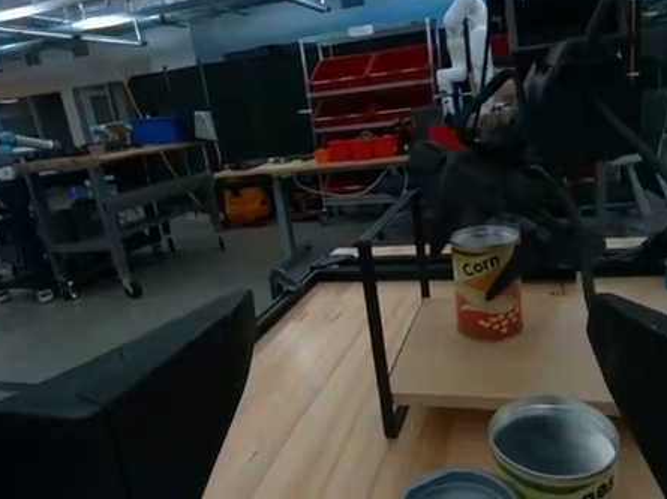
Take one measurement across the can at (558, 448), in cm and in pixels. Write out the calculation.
Actual span ≈ 6.5 cm
Endpoints: (492, 448), (619, 448)
Span in the image = 619 - 492 = 127 px
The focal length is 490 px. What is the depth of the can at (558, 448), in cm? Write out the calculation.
Distance from the camera = focal length × actual span / span in the image = 490 × 6.5 / 127 = 25.1 cm
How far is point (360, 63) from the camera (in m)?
3.67
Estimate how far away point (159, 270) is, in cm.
395.2
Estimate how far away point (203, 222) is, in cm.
531.8
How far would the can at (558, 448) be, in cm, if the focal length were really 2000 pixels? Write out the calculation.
Distance from the camera = focal length × actual span / span in the image = 2000 × 6.5 / 127 = 102.4 cm
